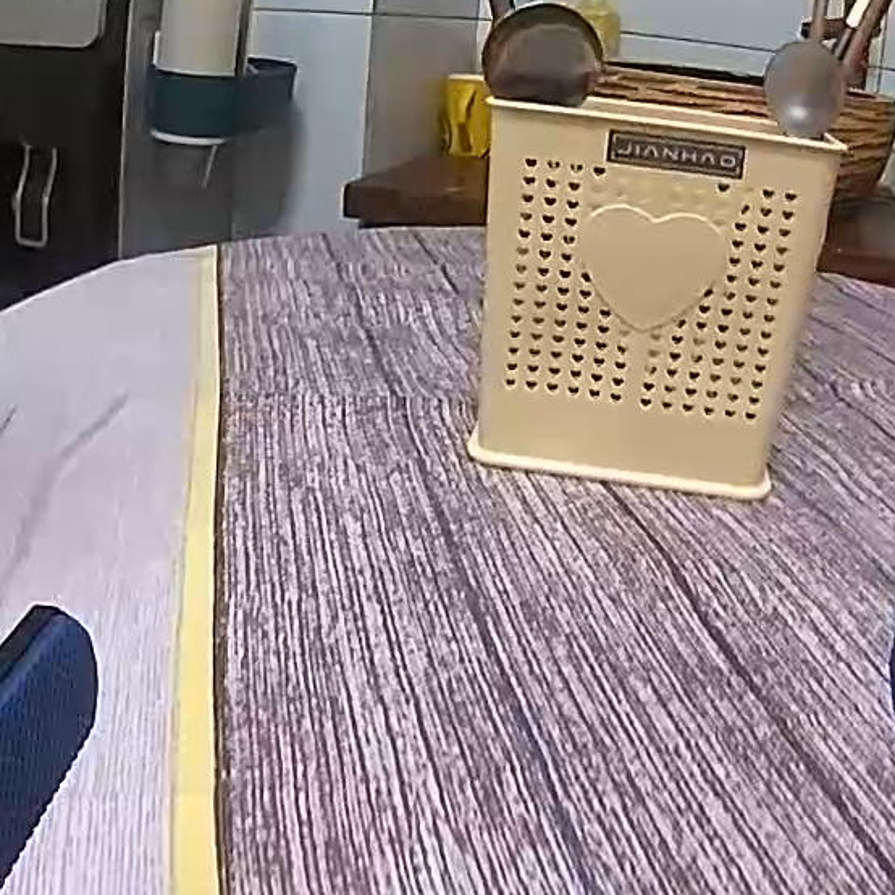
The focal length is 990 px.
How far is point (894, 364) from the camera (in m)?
0.600
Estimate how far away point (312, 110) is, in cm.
110.0
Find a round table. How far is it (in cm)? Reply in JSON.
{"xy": [651, 777], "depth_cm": 24.5}
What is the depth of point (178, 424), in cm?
42.4
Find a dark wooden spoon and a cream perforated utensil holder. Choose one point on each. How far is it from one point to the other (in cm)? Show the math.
Dark wooden spoon: pixel (538, 50), depth ≈ 36.4 cm
Cream perforated utensil holder: pixel (643, 301), depth ≈ 39.0 cm
Gap in the image plane ≈ 10.3 cm
Depth gap = 39.0 - 36.4 = 2.6 cm
Total distance = sqrt(gap in the image plane^2 + depth gap^2) = sqrt(10.3^2 + 2.6^2) = 10.6 cm
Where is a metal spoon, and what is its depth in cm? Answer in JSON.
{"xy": [805, 86], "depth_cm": 39.4}
